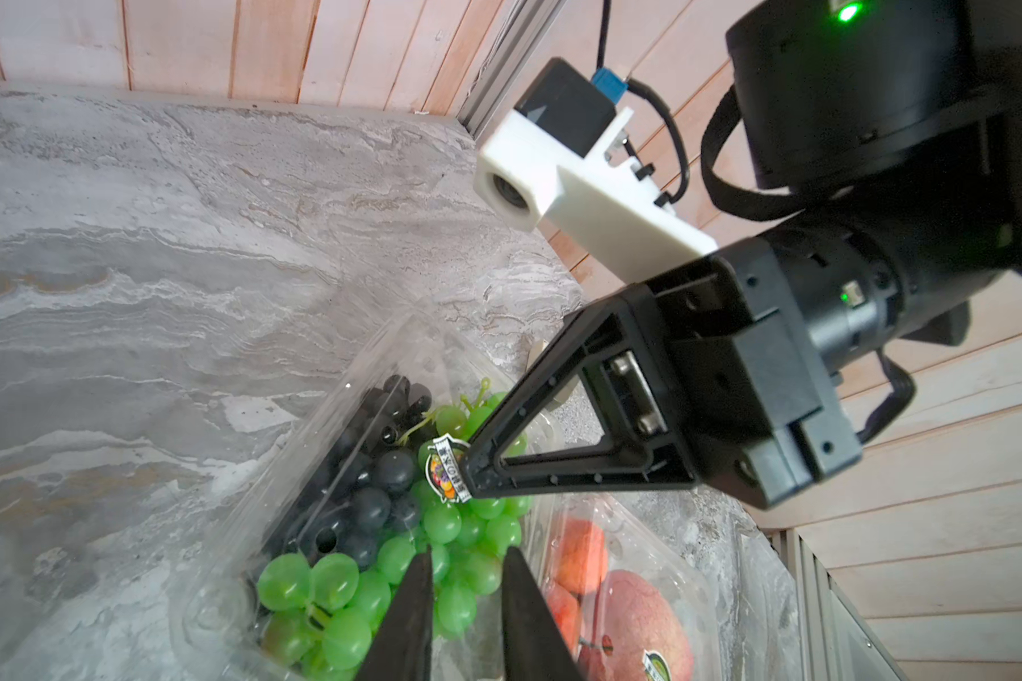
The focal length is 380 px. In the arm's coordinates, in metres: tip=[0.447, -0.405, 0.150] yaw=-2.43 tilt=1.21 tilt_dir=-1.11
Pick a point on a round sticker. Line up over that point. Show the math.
Round sticker: pixel (443, 475)
Spot straight below the gripper: (356, 601)
Error right in the picture ≈ 0.014 m
Error up in the picture ≈ 0.036 m
Picture right, in the arm's axes = (cos(yaw), sin(yaw)) = (cos(-2.43), sin(-2.43)) = (-0.757, -0.653)
Picture up, in the arm's axes = (-sin(yaw), cos(yaw)) = (0.653, -0.757)
Move = error right · picture right + error up · picture up = 0.014 · (-0.757, -0.653) + 0.036 · (0.653, -0.757) = (0.013, -0.036) m
New position = tip + move = (0.447, -0.405) + (0.013, -0.036) = (0.460, -0.441) m
Length of the move = √(0.013² + (-0.036)²) = 0.038 m
Lined up before moving (within 0.02 m)? 0.038 ≥ 0.02, so no
